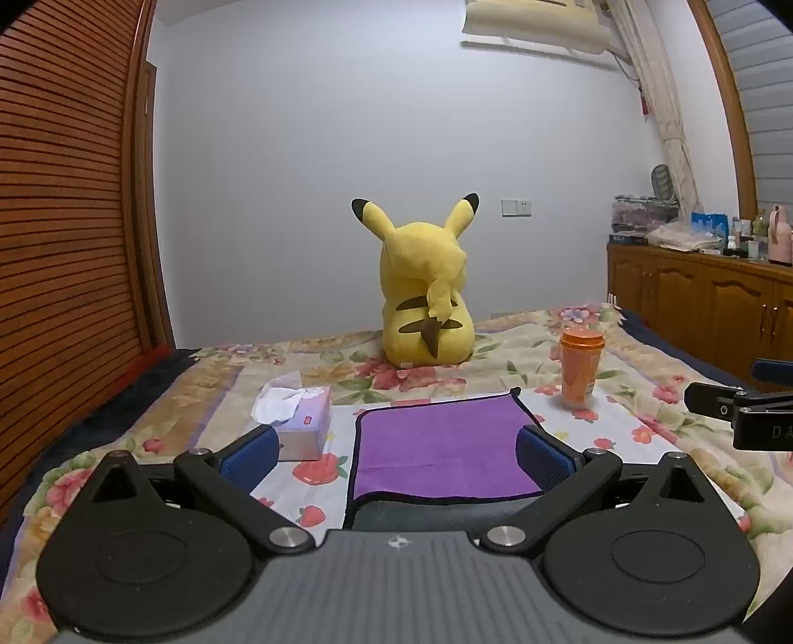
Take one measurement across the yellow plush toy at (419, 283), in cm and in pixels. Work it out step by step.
Actual size: about 35.1 cm
Endpoints: (416, 222), (423, 366)
Apparent size = sqrt((423 - 416)^2 + (366 - 222)^2) = 144 px
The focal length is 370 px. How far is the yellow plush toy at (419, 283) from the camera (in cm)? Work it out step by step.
Depth = focal length * actual size / apparent size = 370 * 35.1 / 144 = 90.2 cm
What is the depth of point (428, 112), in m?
1.604
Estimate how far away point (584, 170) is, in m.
1.720
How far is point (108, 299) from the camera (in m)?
0.683
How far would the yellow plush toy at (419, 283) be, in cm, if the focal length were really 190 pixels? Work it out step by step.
Depth = focal length * actual size / apparent size = 190 * 35.1 / 144 = 46.3 cm
